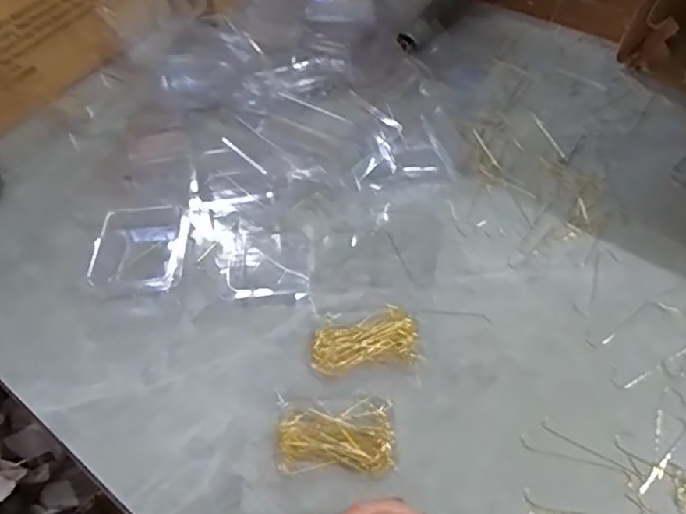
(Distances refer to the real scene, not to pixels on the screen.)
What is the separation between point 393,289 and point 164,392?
174 mm

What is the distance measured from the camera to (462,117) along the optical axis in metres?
0.553

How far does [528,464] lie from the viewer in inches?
13.99

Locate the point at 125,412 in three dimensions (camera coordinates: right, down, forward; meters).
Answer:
(-0.144, 0.103, 0.394)

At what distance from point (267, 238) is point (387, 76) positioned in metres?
0.224

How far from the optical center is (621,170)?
503mm

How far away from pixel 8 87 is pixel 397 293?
439 millimetres

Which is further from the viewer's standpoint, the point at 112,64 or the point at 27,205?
the point at 112,64

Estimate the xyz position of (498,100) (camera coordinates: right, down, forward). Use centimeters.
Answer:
(14.6, -14.8, 56.4)

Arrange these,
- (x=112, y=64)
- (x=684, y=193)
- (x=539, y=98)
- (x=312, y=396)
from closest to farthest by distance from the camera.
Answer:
1. (x=312, y=396)
2. (x=684, y=193)
3. (x=539, y=98)
4. (x=112, y=64)

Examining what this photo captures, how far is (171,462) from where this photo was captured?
0.371 metres

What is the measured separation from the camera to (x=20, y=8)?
554 mm

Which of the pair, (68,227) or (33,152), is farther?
(33,152)

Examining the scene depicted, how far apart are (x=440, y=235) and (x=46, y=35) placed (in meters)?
0.438

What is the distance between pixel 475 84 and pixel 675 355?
0.312 metres

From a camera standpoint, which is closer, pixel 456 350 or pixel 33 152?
pixel 456 350

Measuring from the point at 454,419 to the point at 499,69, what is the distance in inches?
14.73

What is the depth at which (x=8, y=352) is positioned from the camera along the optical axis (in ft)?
1.415

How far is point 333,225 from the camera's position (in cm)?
48.4

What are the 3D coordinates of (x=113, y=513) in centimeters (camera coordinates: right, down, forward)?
(-25.4, 28.4, 65.6)

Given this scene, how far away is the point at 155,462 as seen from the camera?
14.64 inches

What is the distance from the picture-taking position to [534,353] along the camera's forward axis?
40.1 centimetres

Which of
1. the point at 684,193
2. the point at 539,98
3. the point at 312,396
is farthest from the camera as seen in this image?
the point at 539,98
